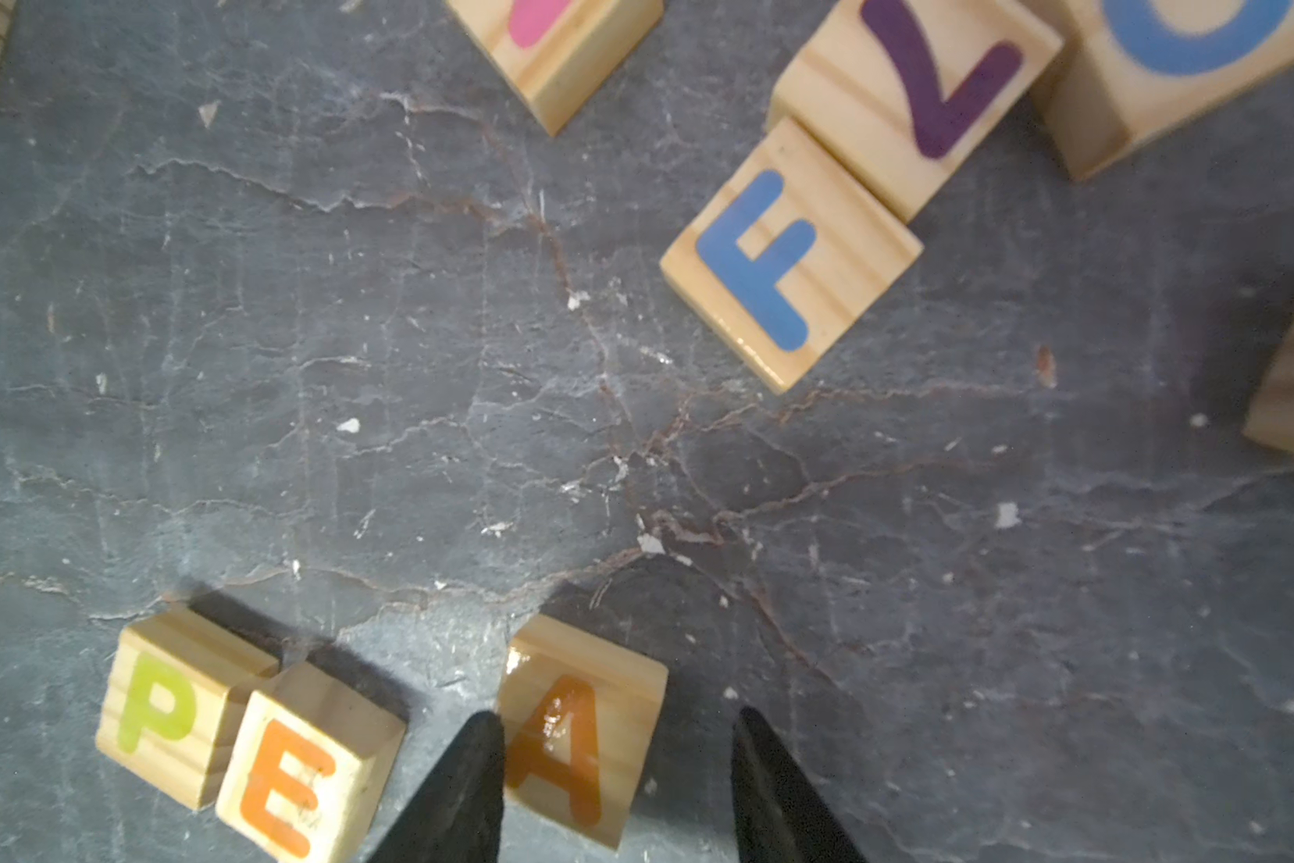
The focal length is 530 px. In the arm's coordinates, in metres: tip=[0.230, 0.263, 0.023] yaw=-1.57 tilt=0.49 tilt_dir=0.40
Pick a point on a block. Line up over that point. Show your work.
Block: at (580, 729)
Where the gripper would land: (623, 753)
Error right in the image ≈ -0.008 m
Error up in the image ≈ 0.004 m
Image right, in the arm's axes = (cos(yaw), sin(yaw)) = (cos(-1.57), sin(-1.57)) = (0.001, -1.000)
Image up, in the arm's axes = (-sin(yaw), cos(yaw)) = (1.000, 0.001)
Move = error right × image right + error up × image up = -0.008 × (0.001, -1.000) + 0.004 × (1.000, 0.001) = (0.004, 0.008) m
Target = tip + move = (0.230, 0.263) + (0.004, 0.008) = (0.234, 0.271) m
Distance to move = √(0.004² + 0.008²) = 0.009 m
Already lined up (within 0.02 m)? 0.009 < 0.02, so yes
